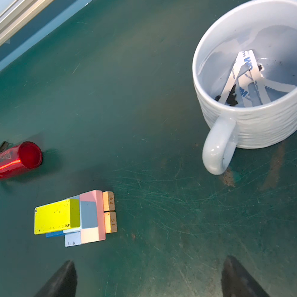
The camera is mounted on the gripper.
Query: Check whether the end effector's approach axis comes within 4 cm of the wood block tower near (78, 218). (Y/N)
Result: N
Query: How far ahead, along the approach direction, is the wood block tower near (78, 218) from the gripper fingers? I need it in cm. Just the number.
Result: 11.3
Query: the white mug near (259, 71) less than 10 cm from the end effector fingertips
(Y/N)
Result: N
